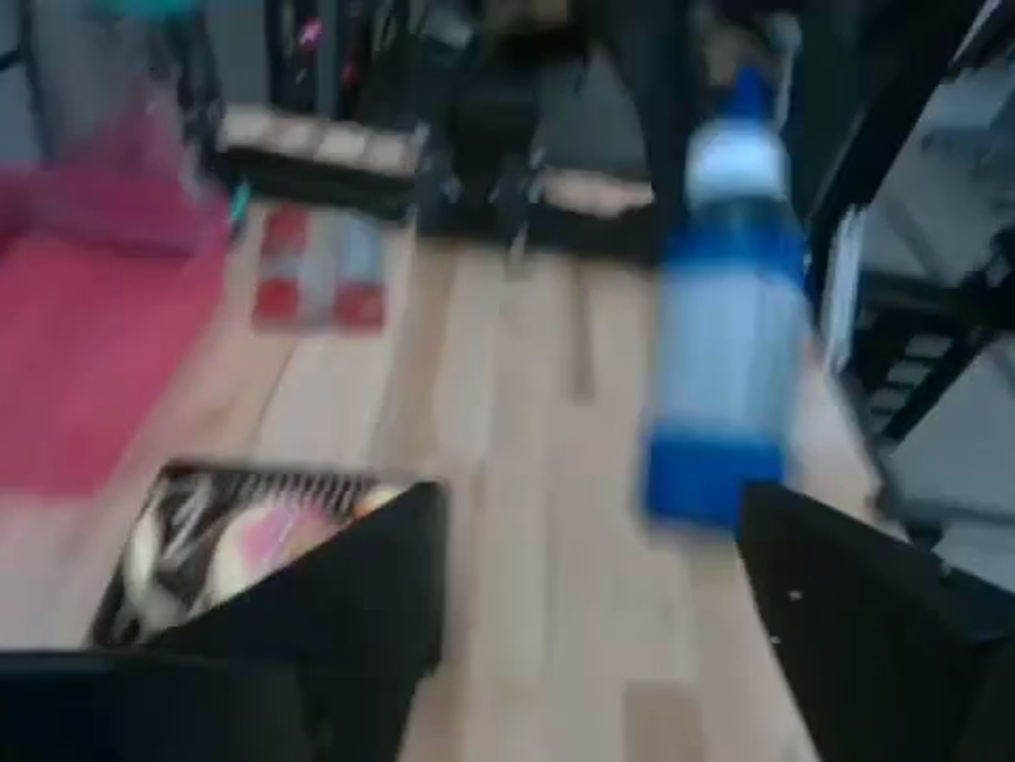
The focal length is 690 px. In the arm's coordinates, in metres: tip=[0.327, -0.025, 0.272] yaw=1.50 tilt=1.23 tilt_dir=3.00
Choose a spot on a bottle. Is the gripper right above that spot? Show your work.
Bottle: pixel (732, 295)
Where the gripper would land: below the image
Gap right in the image ≈ 0.032 m
Gap up in the image ≈ 0.058 m
Image right, in the arm's axes = (cos(yaw), sin(yaw)) = (cos(1.50), sin(1.50)) = (0.071, 0.997)
Image up, in the arm's axes = (-sin(yaw), cos(yaw)) = (-0.997, 0.071)
Move = gap right · image right + gap up · image up = 0.032 · (0.071, 0.997) + 0.058 · (-0.997, 0.071) = (-0.056, 0.036) m
Target = tip + move = (0.327, -0.025) + (-0.056, 0.036) = (0.271, 0.011) m
Distance to move = √((-0.056)² + 0.036²) = 0.067 m
Lined up (within 0.02 m)? 0.067 ≥ 0.02, so no
